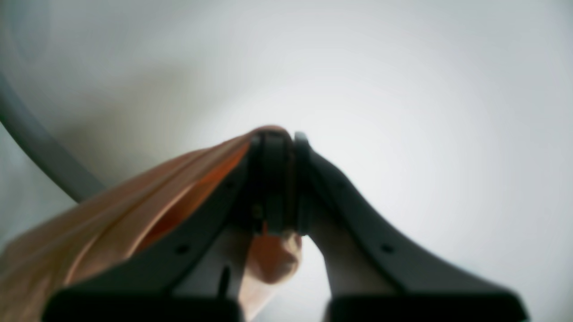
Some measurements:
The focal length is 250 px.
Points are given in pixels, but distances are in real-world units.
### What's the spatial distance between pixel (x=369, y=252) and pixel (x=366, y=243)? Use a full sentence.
The straight-line distance between pixel (x=369, y=252) and pixel (x=366, y=243) is 0.1 in.

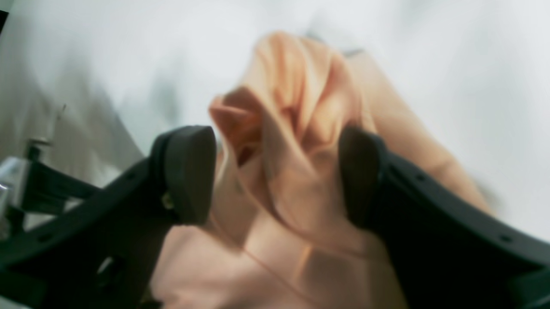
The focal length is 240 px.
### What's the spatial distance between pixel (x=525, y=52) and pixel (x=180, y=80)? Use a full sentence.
The straight-line distance between pixel (x=525, y=52) and pixel (x=180, y=80) is 8.8 in.

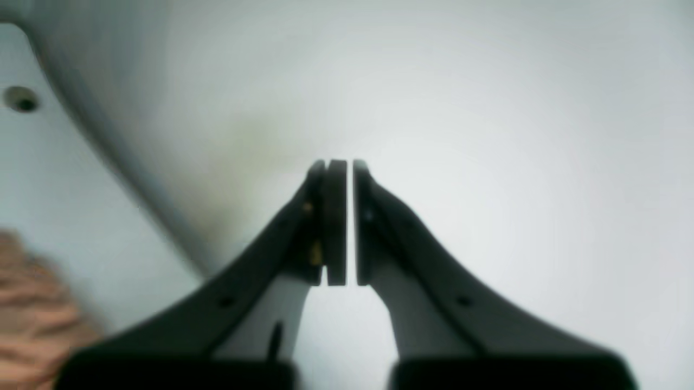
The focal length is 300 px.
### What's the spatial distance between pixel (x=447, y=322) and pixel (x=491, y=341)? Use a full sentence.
The straight-line distance between pixel (x=447, y=322) and pixel (x=491, y=341) is 0.3 in.

